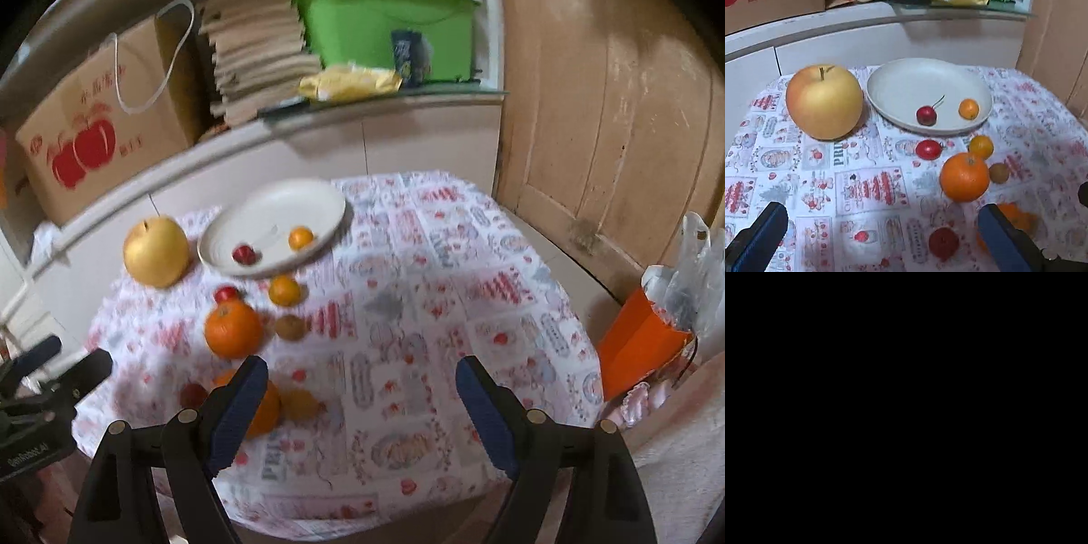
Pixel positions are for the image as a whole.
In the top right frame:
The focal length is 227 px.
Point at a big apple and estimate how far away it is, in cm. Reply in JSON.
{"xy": [823, 102], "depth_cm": 22.7}
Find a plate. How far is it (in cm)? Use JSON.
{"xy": [908, 79], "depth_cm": 37.3}
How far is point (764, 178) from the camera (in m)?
0.228
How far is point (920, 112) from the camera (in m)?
0.288
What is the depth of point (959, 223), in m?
0.202
